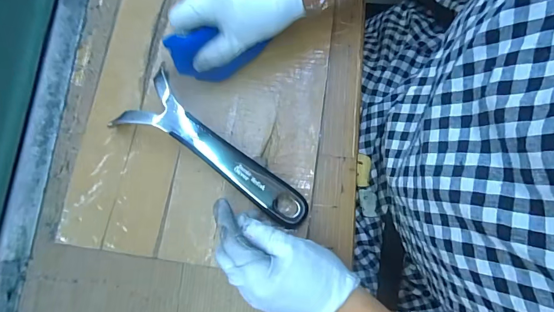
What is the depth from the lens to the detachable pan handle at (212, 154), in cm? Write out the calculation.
Edges: (153, 78), (305, 219)
Real size parallel to the image plane: about 20.3 cm
Size in pixels = sqrt((305 - 153)^2 + (219 - 78)^2) = 207 px
Focal length: about 350 px
Distance from the camera = focal length * real size / size in pixels = 350 * 20.3 / 207 = 34.3 cm
